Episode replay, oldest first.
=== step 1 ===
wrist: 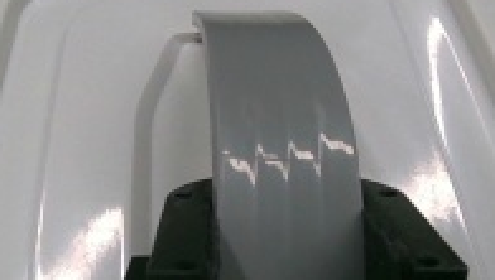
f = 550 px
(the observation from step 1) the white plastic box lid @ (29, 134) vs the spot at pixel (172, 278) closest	The spot at pixel (172, 278).
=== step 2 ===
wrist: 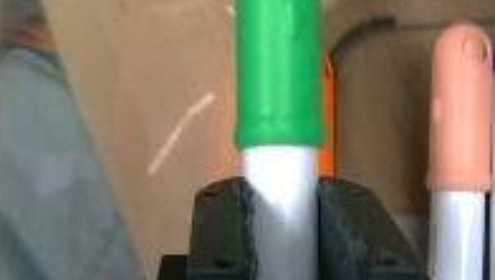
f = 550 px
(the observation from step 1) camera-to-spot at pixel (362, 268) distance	91 mm.
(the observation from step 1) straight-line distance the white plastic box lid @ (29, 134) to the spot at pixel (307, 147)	144 mm.
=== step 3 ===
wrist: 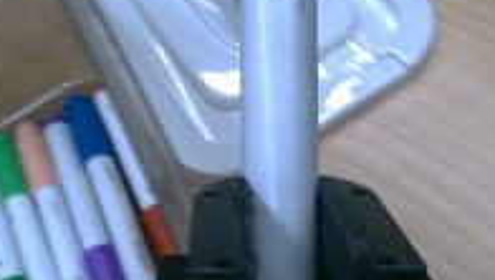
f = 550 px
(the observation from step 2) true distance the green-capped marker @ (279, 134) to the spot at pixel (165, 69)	112 mm.
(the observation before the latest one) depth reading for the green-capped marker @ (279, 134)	98 mm.
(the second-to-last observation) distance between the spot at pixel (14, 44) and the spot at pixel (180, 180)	136 mm.
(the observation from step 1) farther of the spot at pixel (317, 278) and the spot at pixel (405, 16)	The spot at pixel (405, 16).
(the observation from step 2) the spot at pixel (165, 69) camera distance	202 mm.
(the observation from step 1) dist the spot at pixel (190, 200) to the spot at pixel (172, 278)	30 mm.
